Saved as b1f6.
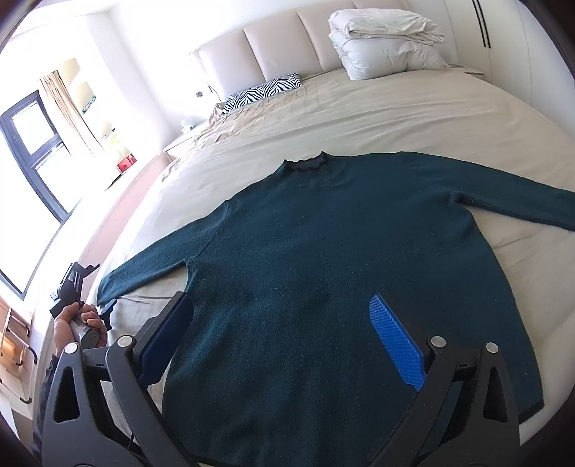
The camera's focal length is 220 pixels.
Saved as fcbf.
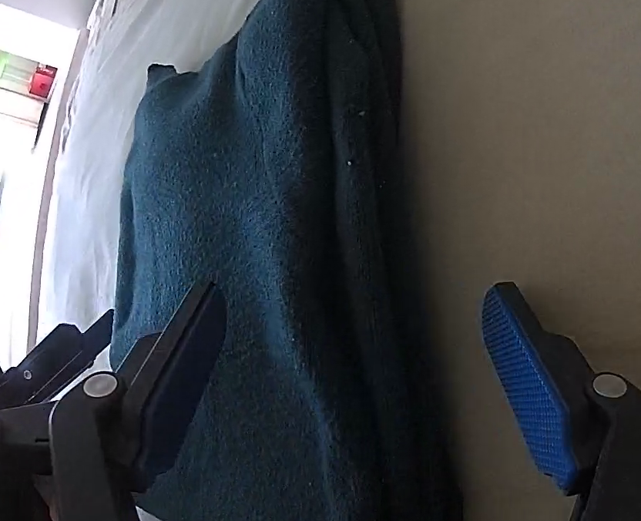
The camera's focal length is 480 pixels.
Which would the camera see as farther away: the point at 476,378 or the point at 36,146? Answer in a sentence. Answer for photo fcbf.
The point at 36,146 is the farther one.
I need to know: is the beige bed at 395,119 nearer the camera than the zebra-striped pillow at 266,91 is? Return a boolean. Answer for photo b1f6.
True
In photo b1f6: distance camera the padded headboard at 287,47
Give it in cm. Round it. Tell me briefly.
131 cm, roughly.
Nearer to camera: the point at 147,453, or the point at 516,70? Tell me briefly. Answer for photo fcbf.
The point at 147,453, by the look of it.
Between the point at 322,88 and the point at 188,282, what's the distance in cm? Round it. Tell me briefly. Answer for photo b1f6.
Around 121 cm.
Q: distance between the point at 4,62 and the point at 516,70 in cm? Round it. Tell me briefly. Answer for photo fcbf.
Best guess: 281 cm.
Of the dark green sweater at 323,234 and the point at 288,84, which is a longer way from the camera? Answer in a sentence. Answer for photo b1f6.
That's the point at 288,84.
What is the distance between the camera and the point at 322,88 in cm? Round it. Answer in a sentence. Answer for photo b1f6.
Its depth is about 107 cm.
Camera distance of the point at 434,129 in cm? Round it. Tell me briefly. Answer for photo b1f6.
43 cm.
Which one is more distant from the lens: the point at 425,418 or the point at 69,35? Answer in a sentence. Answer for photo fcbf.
That's the point at 69,35.
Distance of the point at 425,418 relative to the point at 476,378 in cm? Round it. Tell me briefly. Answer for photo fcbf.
Best guess: 2 cm.
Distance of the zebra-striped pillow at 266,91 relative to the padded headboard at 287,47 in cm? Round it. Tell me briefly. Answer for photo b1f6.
Roughly 48 cm in a straight line.
